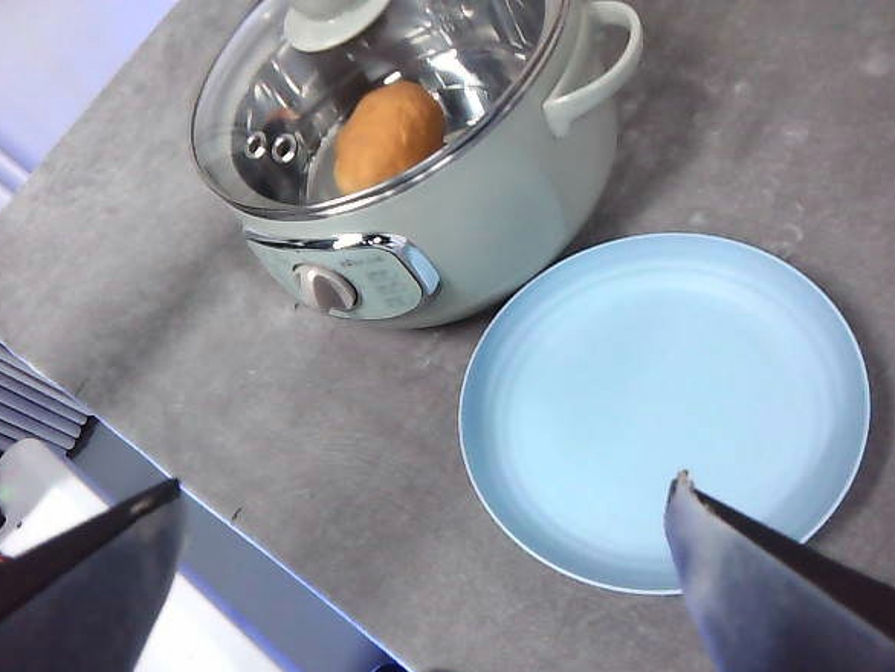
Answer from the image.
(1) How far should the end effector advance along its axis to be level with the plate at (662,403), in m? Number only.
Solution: 0.221
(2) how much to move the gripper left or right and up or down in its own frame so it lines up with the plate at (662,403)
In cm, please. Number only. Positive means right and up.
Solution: (12.5, -8.1)
